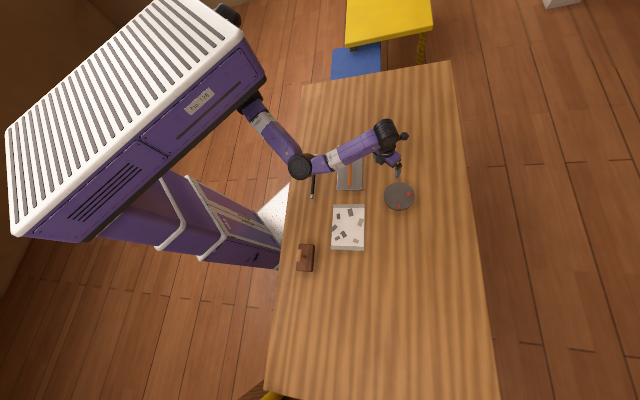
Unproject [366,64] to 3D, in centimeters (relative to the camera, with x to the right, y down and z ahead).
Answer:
(40.1, -116.8, 195.7)

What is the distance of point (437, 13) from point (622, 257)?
103.30 inches

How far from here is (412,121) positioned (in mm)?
1213

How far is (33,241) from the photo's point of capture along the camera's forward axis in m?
3.026

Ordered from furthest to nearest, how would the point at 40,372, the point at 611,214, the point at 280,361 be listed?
the point at 40,372, the point at 611,214, the point at 280,361

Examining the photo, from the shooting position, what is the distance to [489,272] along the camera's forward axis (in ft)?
5.066

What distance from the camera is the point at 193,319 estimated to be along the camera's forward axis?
2.025 metres

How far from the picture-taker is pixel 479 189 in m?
1.734

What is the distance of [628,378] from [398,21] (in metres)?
2.712

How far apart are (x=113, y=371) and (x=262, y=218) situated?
198.0 centimetres

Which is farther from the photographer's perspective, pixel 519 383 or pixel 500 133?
pixel 500 133

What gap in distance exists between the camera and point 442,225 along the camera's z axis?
1004 millimetres

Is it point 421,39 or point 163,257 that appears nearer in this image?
point 421,39

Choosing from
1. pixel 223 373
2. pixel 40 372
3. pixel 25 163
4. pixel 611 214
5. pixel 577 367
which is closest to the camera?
pixel 25 163

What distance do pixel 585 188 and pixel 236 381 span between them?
287.9cm

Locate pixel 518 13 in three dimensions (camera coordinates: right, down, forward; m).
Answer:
(1.878, -1.764, 2.148)

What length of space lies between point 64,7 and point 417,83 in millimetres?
5385

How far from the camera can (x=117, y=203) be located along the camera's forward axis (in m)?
0.644

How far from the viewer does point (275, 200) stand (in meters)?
1.978

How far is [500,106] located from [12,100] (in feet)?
18.352

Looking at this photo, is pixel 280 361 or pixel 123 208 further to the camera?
pixel 280 361

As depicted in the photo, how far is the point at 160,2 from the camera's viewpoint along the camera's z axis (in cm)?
74.3

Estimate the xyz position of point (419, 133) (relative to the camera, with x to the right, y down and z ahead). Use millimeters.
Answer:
(517, -345, 1179)
